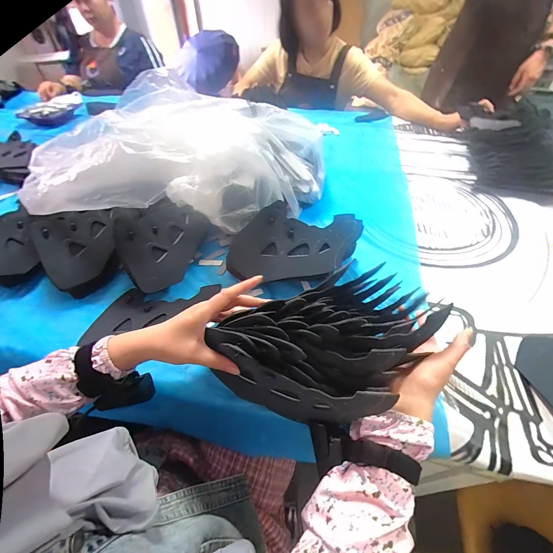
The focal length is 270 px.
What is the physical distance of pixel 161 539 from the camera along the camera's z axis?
235mm

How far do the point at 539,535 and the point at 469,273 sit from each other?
1.545ft

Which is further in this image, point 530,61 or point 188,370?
point 530,61

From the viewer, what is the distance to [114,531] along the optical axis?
0.210 metres

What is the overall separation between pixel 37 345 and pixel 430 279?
64.2 cm

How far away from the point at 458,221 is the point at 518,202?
0.154 m

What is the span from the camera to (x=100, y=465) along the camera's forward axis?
222 mm

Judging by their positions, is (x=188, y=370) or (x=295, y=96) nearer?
(x=188, y=370)

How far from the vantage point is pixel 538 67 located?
0.840 meters

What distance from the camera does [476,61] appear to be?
91.7 cm

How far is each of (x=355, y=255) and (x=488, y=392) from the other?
0.909 feet

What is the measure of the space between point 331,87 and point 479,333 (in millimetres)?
862

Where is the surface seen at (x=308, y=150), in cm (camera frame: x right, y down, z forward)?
(7.0, -27.8, 60.3)

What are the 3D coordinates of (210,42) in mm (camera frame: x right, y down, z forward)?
(-315, -1120, 1307)

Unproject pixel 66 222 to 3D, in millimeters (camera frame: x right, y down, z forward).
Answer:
(-344, -89, 449)

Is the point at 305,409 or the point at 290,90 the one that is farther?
the point at 290,90

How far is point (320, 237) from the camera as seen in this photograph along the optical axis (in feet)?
1.522

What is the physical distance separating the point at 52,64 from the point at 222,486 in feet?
4.288

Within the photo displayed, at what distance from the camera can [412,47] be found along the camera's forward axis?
1626 mm

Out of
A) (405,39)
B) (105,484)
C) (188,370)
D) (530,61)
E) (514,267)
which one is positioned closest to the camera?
(105,484)

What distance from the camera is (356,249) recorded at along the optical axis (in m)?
0.517

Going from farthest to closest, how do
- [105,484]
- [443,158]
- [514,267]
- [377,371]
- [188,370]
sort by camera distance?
[443,158] > [514,267] > [188,370] > [377,371] > [105,484]

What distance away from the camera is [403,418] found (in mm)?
289
